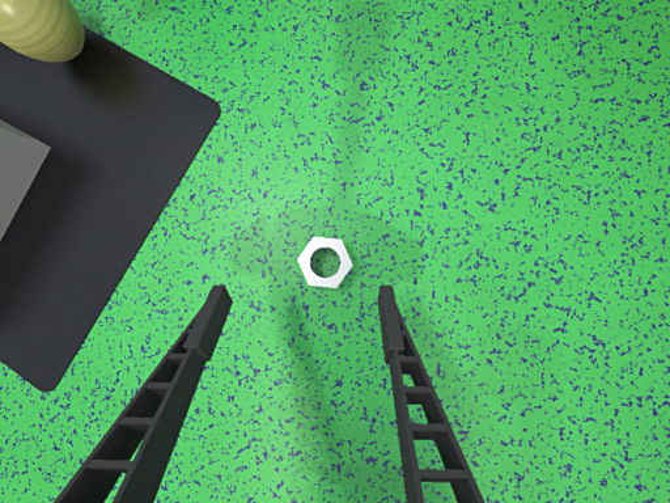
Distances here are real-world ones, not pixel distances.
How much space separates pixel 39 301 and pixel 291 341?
0.204 meters

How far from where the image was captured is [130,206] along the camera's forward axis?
0.630 feet

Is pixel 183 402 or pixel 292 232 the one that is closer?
pixel 183 402

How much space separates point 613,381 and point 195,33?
396 millimetres

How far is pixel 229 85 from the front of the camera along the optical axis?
0.630 ft

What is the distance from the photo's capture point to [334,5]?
0.189 meters

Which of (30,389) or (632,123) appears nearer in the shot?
(632,123)

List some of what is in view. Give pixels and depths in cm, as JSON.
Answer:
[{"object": "ball", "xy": [42, 29], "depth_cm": 16.7}, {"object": "nut", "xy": [309, 253], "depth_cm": 16.3}]

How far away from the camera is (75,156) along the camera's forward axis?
198 mm

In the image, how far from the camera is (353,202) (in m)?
0.180

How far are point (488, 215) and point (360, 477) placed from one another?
0.204 m

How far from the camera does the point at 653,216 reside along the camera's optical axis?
0.539 feet

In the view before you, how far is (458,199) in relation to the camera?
0.174 m

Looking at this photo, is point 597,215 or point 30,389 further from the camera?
point 30,389

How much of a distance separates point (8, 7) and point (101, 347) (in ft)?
0.765

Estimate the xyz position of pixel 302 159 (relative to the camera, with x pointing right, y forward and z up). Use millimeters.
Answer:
(-24, 185, 70)

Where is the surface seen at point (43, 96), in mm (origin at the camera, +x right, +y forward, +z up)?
(-242, 203, 129)

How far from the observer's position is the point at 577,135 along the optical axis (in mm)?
170
